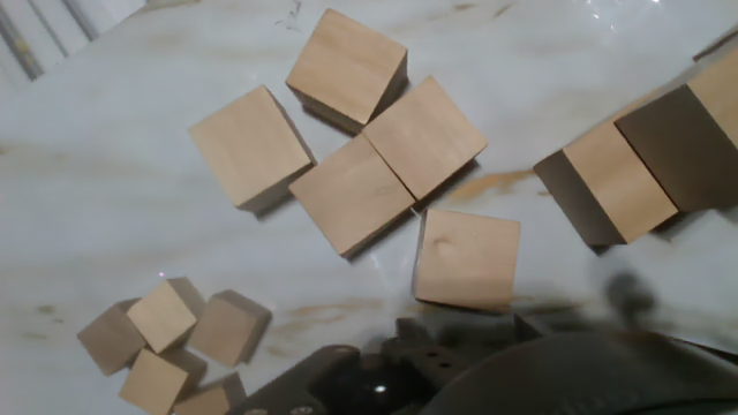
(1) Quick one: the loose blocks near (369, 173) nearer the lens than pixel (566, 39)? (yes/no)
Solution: Yes
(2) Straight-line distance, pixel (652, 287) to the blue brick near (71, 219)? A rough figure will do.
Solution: Blue brick not visible
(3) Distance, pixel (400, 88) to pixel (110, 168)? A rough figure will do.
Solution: Approximately 189 mm
